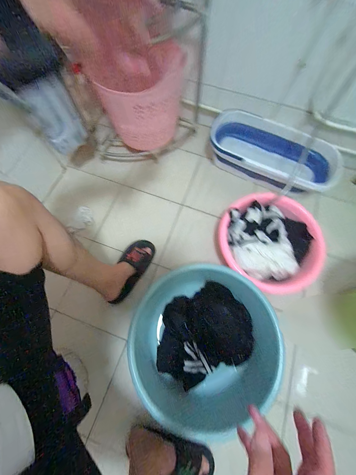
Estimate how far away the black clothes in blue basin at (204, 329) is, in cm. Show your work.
Endpoints: (156, 364), (251, 316)
True span: about 38.0 cm
Apparent span = sqrt((251 - 156)^2 + (364 - 316)^2) = 106 px
Focal length: about 190 px
Distance from the camera = focal length * true span / apparent span = 190 * 38.0 / 106 = 68.1 cm
